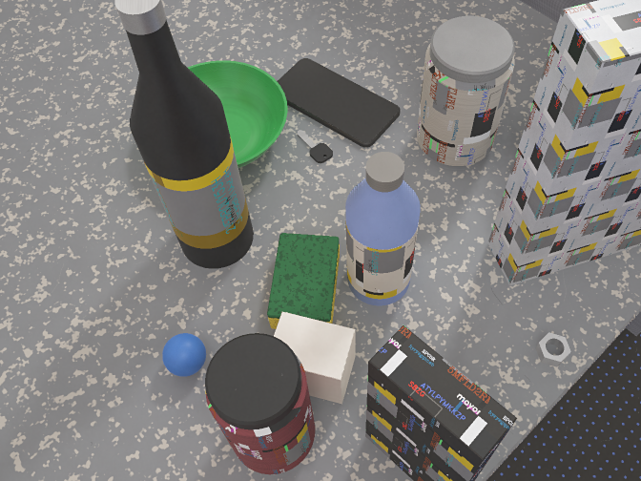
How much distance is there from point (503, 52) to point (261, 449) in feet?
1.372

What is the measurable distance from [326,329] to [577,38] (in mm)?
302

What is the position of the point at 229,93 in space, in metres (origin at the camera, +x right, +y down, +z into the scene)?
(-0.107, -0.173, 0.798)

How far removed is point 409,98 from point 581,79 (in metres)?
0.372

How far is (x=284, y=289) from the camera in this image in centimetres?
64.0

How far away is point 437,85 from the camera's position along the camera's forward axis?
655mm

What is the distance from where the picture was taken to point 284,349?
489mm

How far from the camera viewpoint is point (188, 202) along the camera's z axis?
0.591 meters

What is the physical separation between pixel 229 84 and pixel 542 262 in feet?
1.339

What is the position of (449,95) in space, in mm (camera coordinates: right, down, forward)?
(125, -140, 653)

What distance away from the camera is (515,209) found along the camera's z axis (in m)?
0.600

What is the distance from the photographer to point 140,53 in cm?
47.8

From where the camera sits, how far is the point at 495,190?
727mm

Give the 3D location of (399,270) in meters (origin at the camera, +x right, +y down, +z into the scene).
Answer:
(0.071, 0.027, 0.609)

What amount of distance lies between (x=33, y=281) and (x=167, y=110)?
0.943 feet

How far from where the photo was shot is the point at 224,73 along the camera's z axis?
79.1 centimetres

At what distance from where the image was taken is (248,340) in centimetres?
49.4

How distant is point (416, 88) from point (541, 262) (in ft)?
0.921
